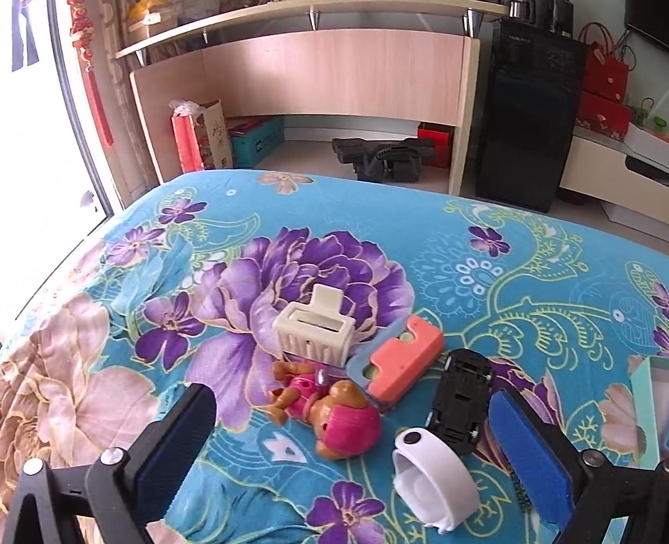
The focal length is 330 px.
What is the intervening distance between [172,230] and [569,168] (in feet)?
4.289

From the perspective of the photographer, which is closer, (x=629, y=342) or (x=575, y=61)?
(x=629, y=342)

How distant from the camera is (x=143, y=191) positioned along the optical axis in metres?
1.328

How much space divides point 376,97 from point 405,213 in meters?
1.113

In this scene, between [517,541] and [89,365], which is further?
[89,365]

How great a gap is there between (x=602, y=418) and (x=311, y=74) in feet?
4.842

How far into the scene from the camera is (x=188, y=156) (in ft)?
4.039

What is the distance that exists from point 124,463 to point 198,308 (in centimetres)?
21.8

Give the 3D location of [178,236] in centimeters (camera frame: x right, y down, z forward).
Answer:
(-18.1, -4.2, 35.1)

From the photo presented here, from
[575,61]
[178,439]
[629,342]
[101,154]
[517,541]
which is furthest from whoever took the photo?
[101,154]

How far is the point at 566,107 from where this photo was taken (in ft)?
2.710

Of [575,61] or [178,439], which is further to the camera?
[575,61]

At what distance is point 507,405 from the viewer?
0.300 ft

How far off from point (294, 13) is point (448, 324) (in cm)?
145.5

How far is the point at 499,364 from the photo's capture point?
0.711 feet

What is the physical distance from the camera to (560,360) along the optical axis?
0.210 m

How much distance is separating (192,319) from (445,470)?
0.735 feet

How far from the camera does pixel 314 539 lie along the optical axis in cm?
13.8

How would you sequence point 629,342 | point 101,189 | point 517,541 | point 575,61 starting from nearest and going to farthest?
point 517,541
point 629,342
point 575,61
point 101,189

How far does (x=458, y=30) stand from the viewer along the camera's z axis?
1083 millimetres

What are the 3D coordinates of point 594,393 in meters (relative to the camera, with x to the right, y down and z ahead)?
(0.201, 0.092, 0.183)

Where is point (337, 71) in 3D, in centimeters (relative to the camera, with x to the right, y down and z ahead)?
(0.3, -84.4, 120.2)

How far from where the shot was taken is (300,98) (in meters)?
1.336
